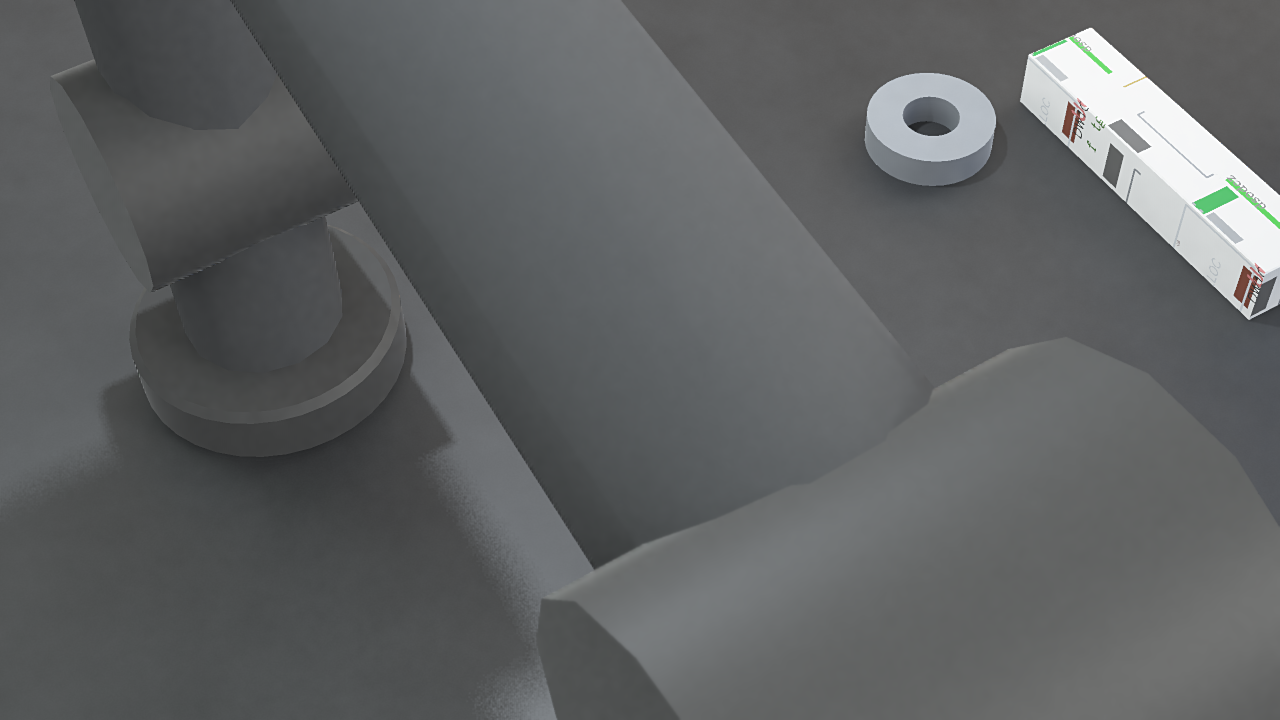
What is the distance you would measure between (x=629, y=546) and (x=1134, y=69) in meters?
0.762

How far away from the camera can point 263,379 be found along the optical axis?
0.925 m

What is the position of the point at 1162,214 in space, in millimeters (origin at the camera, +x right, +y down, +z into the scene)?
(280, -78, 1010)

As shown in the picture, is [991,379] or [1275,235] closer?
[991,379]

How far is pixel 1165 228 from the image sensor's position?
1013 millimetres

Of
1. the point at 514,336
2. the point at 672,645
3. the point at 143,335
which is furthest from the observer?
the point at 143,335

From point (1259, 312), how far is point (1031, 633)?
71.1cm

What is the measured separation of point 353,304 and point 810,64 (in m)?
0.327

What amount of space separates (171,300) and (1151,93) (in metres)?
0.539

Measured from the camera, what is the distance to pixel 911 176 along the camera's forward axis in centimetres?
104.5

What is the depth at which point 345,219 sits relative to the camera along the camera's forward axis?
1041 millimetres

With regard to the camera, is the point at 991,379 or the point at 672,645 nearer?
the point at 672,645

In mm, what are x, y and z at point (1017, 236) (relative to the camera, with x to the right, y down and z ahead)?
(205, -67, 1022)

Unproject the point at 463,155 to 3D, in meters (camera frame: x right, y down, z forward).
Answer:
(-0.038, -0.044, 0.406)

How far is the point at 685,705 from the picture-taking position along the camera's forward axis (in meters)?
0.310

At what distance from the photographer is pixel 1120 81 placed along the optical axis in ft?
3.427

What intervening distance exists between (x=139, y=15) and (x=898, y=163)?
446 millimetres

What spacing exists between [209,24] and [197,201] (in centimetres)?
8.1

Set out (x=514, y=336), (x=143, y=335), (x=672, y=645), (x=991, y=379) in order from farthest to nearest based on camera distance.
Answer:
(x=143, y=335) > (x=514, y=336) > (x=991, y=379) > (x=672, y=645)

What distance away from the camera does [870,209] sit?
1.037m

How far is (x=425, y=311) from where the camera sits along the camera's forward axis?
3.272ft

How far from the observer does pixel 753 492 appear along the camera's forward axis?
35.3 centimetres

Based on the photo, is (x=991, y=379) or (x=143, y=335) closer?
(x=991, y=379)
